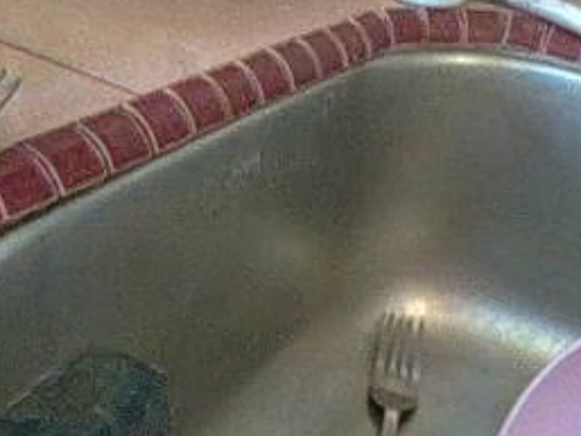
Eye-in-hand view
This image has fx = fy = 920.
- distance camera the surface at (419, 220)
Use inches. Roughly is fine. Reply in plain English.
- Seen from the camera, the surface at (419, 220) lies at a depth of 16 inches.
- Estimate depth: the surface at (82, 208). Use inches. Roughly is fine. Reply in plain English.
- From where the picture was taken, the surface at (82, 208) is about 10 inches away.
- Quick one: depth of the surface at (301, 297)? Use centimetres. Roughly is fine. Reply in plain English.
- The surface at (301, 297) is at a depth of 39 centimetres.
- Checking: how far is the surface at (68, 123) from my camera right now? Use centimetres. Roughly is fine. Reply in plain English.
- In camera coordinates, the surface at (68, 123) has a depth of 27 centimetres.
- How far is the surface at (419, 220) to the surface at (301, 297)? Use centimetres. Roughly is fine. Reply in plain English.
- A straight line from the surface at (419, 220) to the surface at (301, 297) would be 7 centimetres long.
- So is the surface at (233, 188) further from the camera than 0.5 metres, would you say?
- no
